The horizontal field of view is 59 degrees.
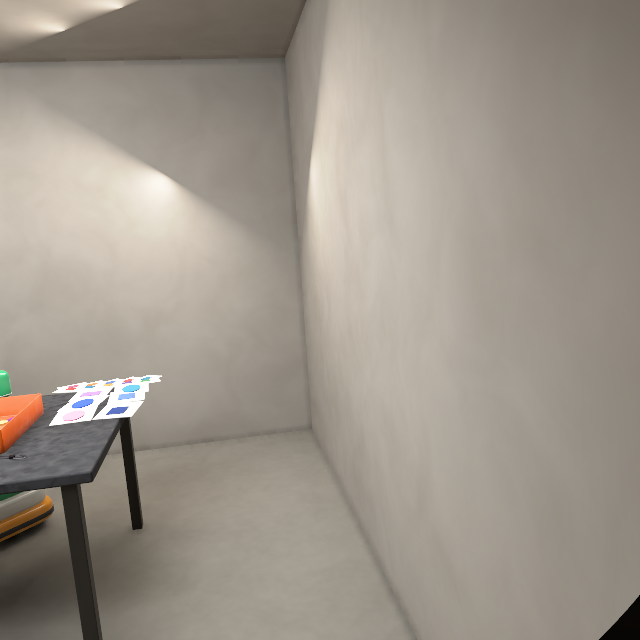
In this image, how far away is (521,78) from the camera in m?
1.004

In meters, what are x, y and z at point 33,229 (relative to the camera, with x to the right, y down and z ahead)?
(-1.854, -0.586, 3.646)

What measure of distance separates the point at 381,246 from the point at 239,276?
6.918ft

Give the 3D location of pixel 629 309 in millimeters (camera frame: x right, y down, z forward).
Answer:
(434, -15, 791)

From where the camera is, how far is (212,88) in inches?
146.36

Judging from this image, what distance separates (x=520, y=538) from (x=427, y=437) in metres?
0.529

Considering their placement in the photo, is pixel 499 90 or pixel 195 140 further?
pixel 195 140

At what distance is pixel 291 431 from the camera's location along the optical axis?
415.1cm

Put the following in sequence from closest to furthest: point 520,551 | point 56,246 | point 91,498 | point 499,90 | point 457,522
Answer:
point 499,90 < point 520,551 < point 457,522 < point 91,498 < point 56,246

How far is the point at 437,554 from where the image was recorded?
5.542ft

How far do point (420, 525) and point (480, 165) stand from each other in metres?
1.180

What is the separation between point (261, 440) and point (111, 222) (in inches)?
71.12

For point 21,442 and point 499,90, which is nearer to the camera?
point 499,90

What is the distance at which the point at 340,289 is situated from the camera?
8.895ft

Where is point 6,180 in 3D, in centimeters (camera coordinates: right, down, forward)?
(-199.0, -88.6, 357.7)

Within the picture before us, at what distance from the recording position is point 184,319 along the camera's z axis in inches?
153.46

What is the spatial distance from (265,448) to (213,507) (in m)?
0.831

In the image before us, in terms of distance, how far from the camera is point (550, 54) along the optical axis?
2.999ft

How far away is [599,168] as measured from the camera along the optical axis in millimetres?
825

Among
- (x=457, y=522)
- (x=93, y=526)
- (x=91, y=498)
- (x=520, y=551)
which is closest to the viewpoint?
(x=520, y=551)

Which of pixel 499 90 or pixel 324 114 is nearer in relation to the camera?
pixel 499 90

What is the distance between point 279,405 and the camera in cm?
410.6

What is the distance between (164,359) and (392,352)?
2375 millimetres
